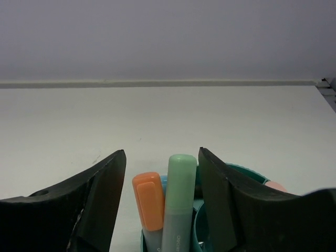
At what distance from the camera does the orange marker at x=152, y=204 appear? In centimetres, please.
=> approximately 16.6 centimetres
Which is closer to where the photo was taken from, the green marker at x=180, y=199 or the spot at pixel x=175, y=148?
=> the green marker at x=180, y=199
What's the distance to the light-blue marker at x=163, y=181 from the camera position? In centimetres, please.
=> approximately 17.6 centimetres
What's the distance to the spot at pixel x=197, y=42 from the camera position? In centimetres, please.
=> approximately 42.9 centimetres
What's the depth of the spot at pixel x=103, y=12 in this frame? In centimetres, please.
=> approximately 38.1 centimetres
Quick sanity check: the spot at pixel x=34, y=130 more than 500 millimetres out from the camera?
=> no
